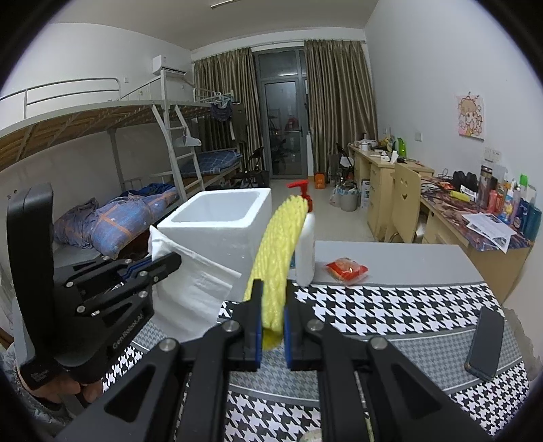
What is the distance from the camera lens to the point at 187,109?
7.233ft

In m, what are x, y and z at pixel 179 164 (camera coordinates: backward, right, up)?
(-3.242, -1.617, 1.179)

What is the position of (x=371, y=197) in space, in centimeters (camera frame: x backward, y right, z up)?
(-189.4, 99.5, 34.7)

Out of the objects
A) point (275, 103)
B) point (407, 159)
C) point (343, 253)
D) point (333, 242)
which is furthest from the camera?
point (275, 103)

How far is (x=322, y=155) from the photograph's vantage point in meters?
3.437

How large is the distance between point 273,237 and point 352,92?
3.871 metres

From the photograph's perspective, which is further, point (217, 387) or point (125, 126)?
point (125, 126)

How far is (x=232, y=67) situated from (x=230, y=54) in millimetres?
314

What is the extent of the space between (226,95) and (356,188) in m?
2.730

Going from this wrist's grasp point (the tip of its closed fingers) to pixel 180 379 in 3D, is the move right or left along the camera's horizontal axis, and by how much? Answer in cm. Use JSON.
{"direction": "left", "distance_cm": 3.3}

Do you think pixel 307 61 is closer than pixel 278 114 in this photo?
Yes

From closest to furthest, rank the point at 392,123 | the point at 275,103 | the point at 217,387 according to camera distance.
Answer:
the point at 217,387, the point at 392,123, the point at 275,103

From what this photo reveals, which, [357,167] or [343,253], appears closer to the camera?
[343,253]

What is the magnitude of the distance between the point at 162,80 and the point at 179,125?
5.693 ft

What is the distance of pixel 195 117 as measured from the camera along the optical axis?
3259 millimetres

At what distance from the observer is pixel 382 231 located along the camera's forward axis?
174.4 cm

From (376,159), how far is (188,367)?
6.846ft

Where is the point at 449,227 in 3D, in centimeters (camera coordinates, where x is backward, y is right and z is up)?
(-56.3, 66.2, 1.7)

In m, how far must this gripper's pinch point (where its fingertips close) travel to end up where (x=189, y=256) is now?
0.098

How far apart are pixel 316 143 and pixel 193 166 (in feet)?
6.982

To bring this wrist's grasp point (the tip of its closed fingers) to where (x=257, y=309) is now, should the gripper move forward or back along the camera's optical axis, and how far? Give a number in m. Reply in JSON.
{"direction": "back", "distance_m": 0.045}

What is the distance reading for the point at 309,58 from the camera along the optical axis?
104.96 inches

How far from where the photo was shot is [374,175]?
175.3 centimetres

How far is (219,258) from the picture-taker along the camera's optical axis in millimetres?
324

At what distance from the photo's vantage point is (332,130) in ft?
10.542

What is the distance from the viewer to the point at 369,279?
15.30 inches

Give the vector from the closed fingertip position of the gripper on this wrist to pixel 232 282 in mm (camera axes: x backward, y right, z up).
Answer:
(-70, -40, -13)
